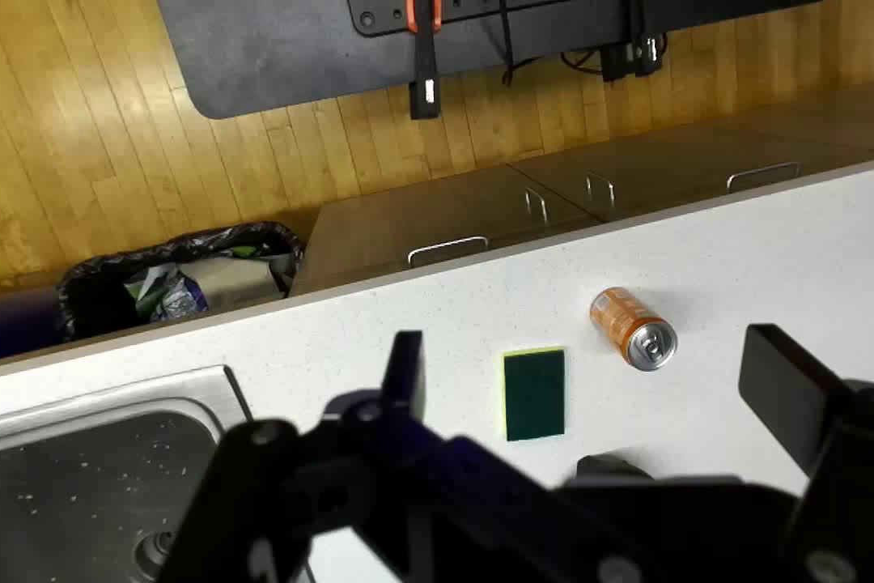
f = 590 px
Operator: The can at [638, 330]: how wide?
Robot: 5.3 cm.
